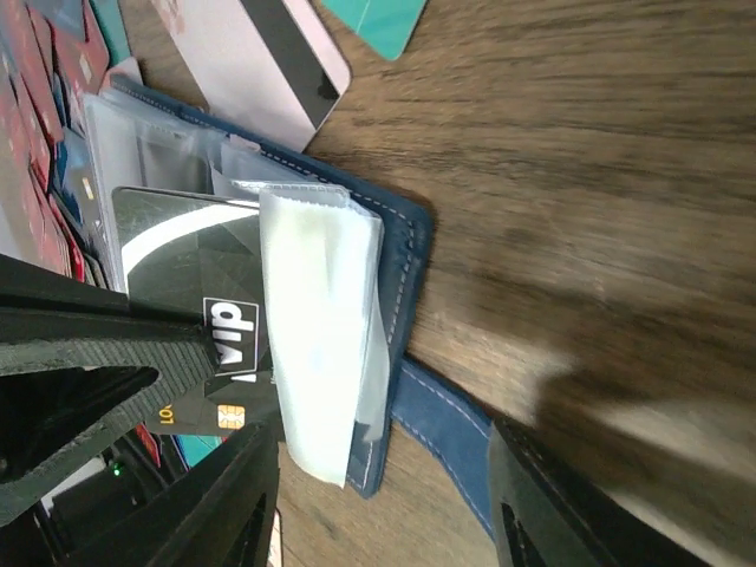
Compared with the spot now at the image centre, does the black card at pixel (x=190, y=247) slip out of the picture earlier or later when the camera turns right?
Earlier

If the image were spun half a turn in its own plane, would the black card at pixel (x=190, y=247) lie to the right or left of the teal card at pixel (x=384, y=23)?
Right

